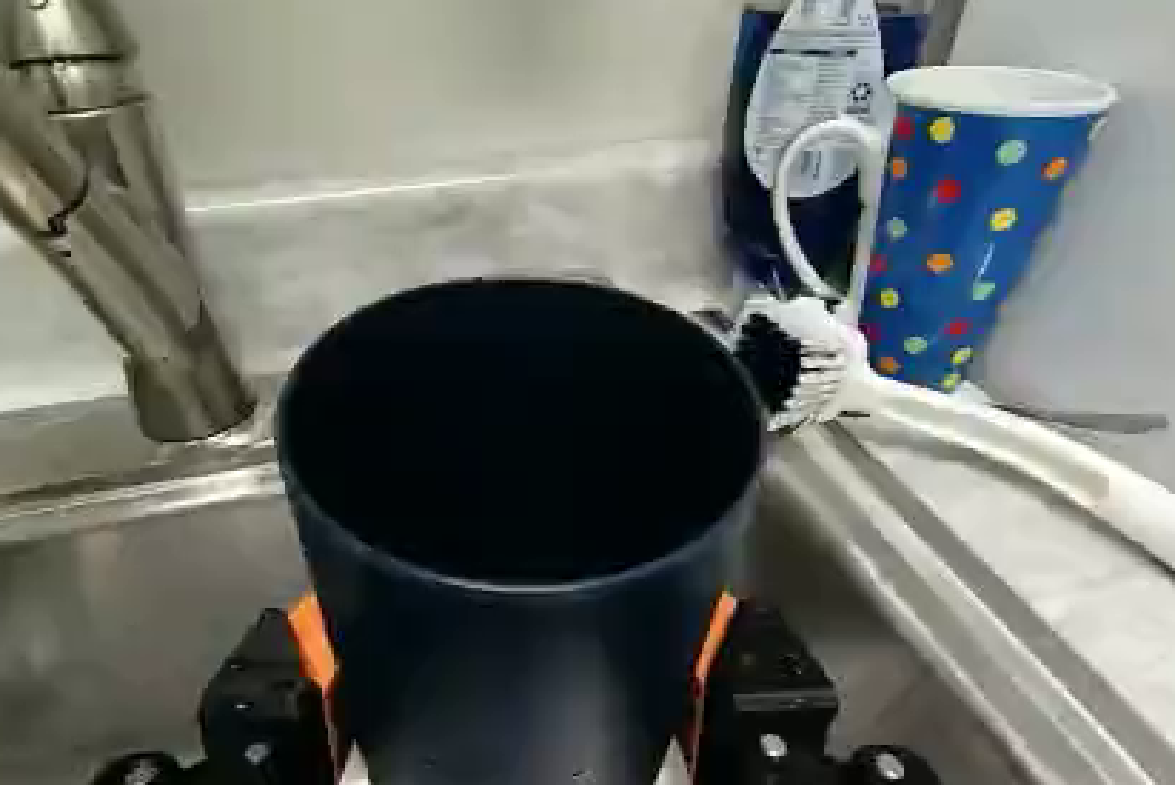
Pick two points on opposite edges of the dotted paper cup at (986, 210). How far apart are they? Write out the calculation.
Physical span ≈ 13.3 cm
Edges: (970, 358), (1003, 69)
Apparent span = √((1003 − 970)² + (358 − 69)²) = 291 px
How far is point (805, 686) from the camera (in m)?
0.121
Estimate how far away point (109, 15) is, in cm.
24.6
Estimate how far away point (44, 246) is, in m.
0.219
